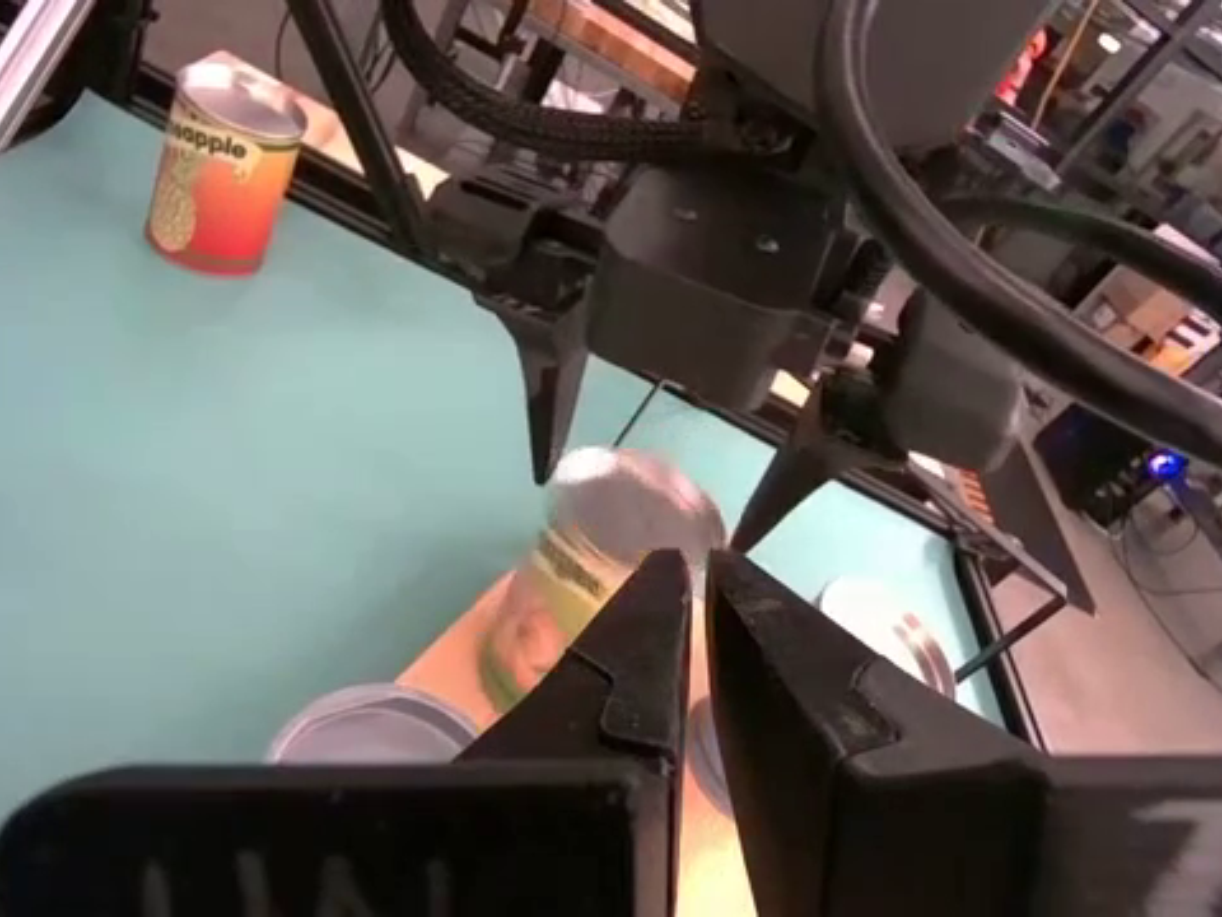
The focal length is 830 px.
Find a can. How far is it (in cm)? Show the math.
Pixel: (235, 128)
Endpoints: (201, 271), (248, 72)
Size in pixels = sqrt((248 - 201)**2 + (271 - 72)**2) = 204 px
Physical size ~ 11.5 cm
Distance = focal length * physical size / size in pixels = 830 * 11.5 / 204 = 46.8 cm
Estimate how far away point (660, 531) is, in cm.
30.7
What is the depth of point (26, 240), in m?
0.428
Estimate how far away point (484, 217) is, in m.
0.238
